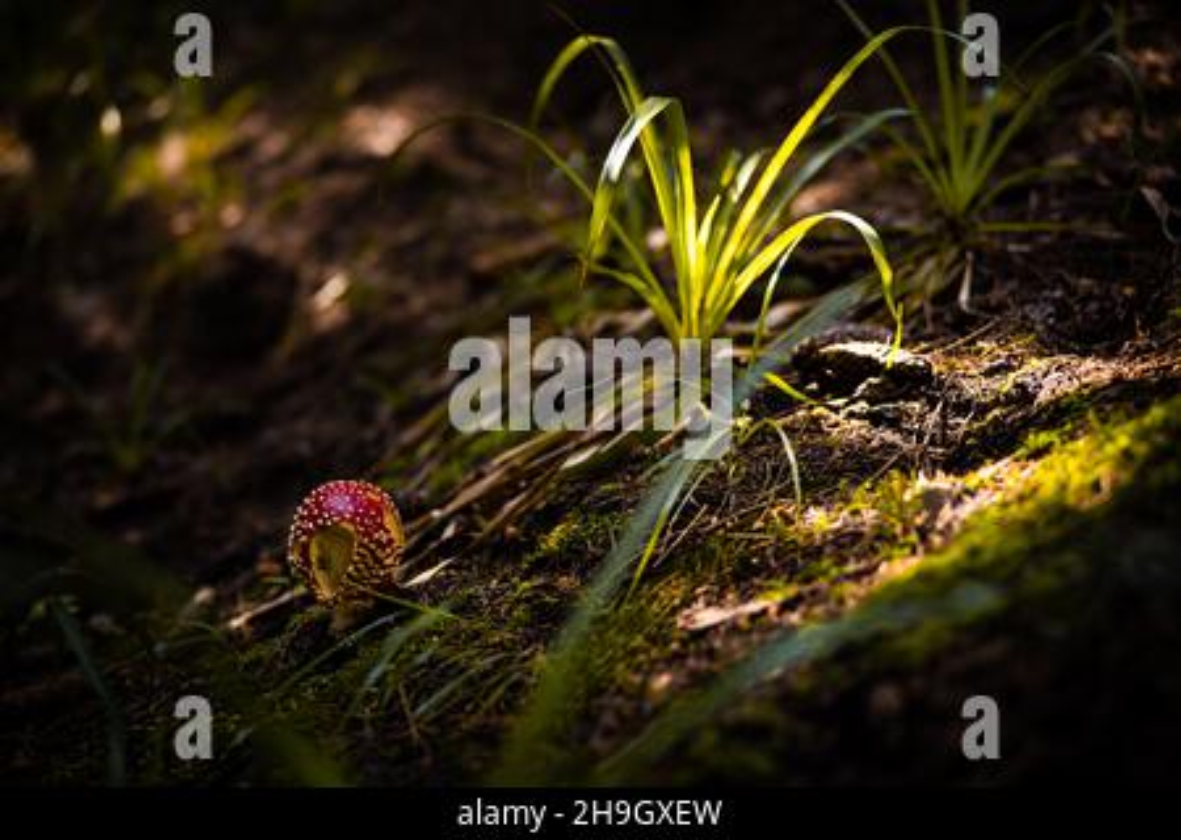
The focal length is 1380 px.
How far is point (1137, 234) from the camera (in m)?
0.83
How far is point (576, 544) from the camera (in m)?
0.73
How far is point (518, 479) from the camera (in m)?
0.81
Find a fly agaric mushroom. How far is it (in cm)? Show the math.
Pixel: (345, 542)
Edge pixels: (329, 602), (363, 481)
Size in pixels = sqrt((363 - 329)**2 + (602 - 481)**2) = 126 px
Actual size ~ 6.5 cm
Distance from the camera = focal length * actual size / size in pixels = 1380 * 6.5 / 126 = 71.2 cm
